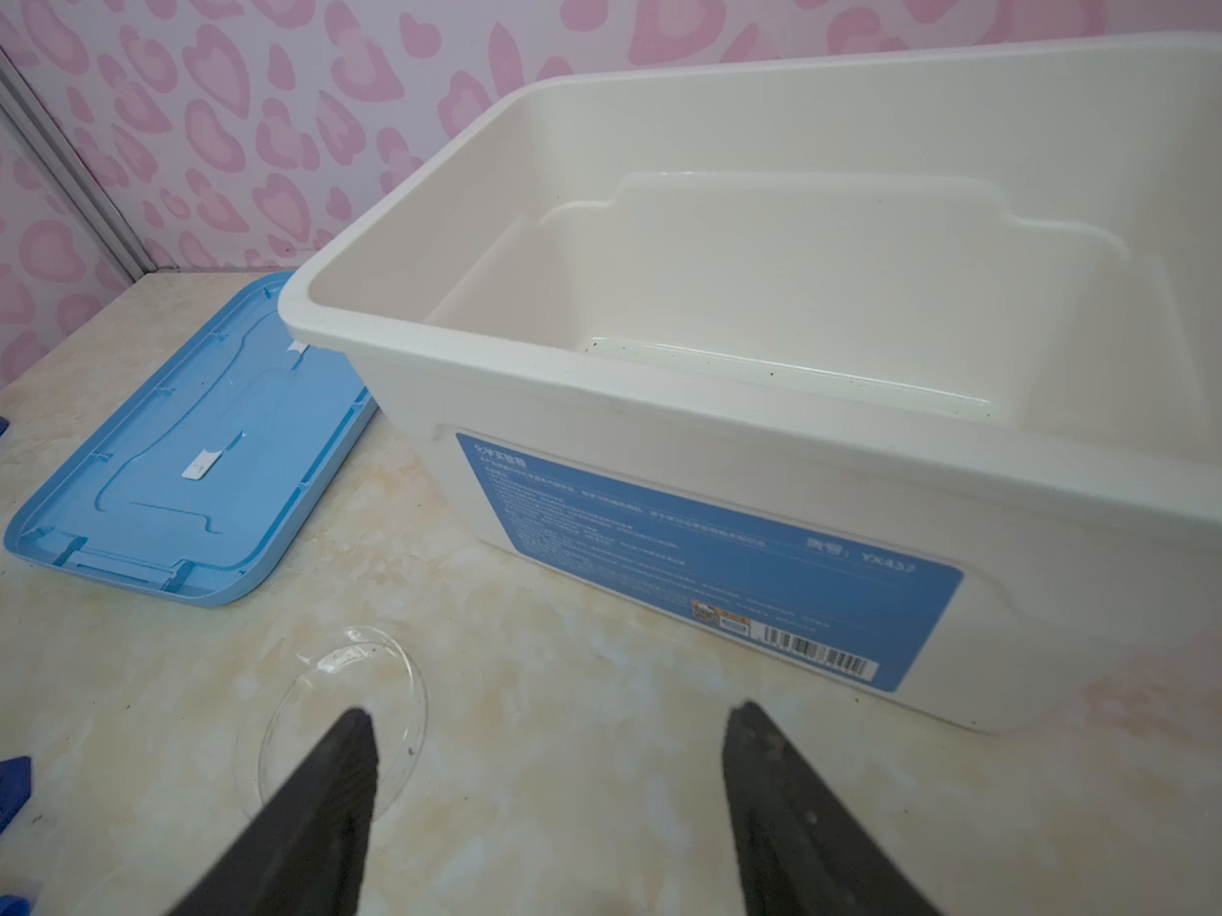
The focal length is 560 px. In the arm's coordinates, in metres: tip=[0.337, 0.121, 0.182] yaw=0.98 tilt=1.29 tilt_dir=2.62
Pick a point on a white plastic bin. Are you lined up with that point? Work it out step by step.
White plastic bin: at (700, 472)
Going straight down, the gripper lands at: (642, 909)
Error right in the picture ≈ 0.043 m
Error up in the picture ≈ 0.082 m
Picture right, in the arm's axes = (cos(yaw), sin(yaw)) = (cos(0.98), sin(0.98)) = (0.557, 0.830)
Picture up, in the arm's axes = (-sin(yaw), cos(yaw)) = (-0.830, 0.557)
Move = error right × picture right + error up × picture up = 0.043 × (0.557, 0.830) + 0.082 × (-0.830, 0.557) = (-0.044, 0.081) m
Target = tip + move = (0.337, 0.121) + (-0.044, 0.081) = (0.293, 0.202) m
Distance to move = √((-0.044)² + 0.081²) = 0.092 m
Lined up (within 0.02 m)? 0.092 ≥ 0.02, so no
